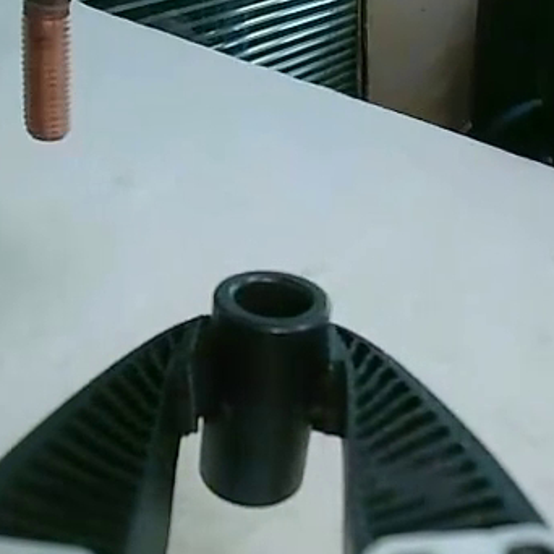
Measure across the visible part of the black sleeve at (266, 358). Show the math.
Actual size ~ 4.2 cm
Edge pixels: (262, 273), (275, 503)
Apparent size = sqrt((275 - 262)**2 + (503 - 273)**2) = 230 px
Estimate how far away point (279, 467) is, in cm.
12.9
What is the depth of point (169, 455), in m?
0.107
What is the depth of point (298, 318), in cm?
11.9
